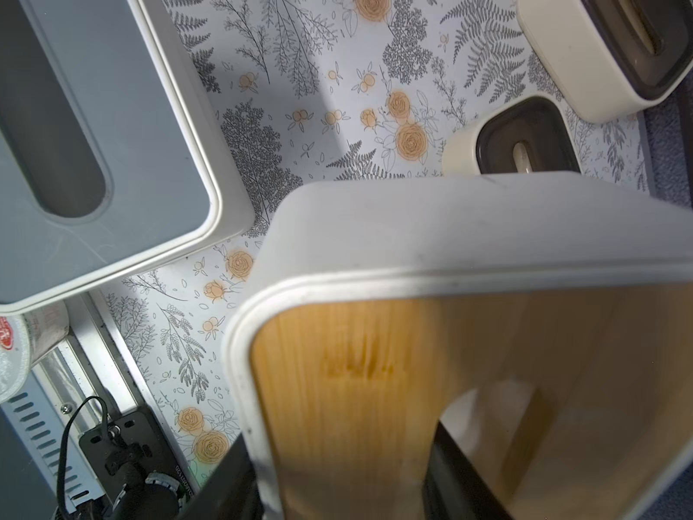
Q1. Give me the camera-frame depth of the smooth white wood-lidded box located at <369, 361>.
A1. 0.062 m

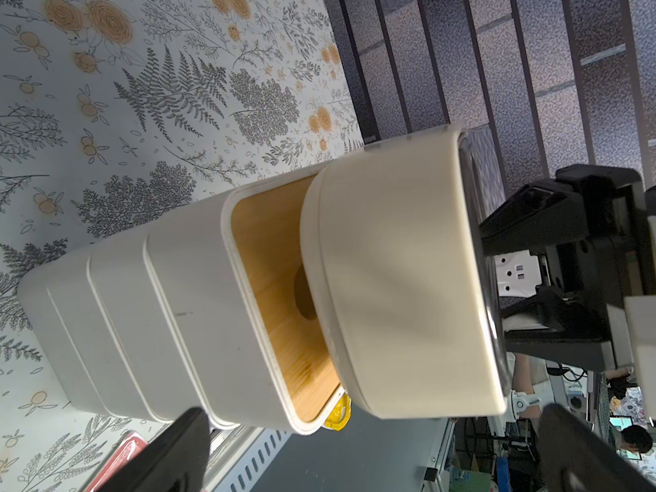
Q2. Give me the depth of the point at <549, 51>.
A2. 0.592 m

